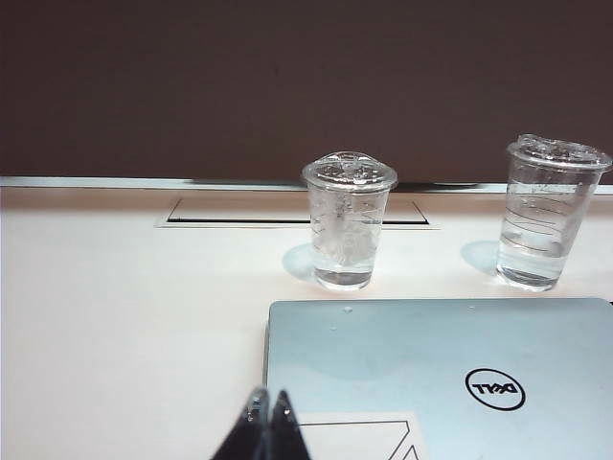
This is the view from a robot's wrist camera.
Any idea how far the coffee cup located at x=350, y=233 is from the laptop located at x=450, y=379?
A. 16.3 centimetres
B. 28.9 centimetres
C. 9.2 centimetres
A.
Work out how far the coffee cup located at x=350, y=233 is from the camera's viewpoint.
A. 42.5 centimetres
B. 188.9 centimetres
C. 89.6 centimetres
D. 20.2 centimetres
A.
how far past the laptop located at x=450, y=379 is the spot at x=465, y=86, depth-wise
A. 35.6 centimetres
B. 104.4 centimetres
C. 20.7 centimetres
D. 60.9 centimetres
A.
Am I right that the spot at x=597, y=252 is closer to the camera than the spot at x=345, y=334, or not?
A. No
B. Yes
A.
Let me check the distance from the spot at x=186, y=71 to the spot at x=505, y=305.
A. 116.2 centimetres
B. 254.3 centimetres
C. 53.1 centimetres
C.
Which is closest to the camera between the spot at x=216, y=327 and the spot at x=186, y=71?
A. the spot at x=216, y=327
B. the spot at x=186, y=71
A.
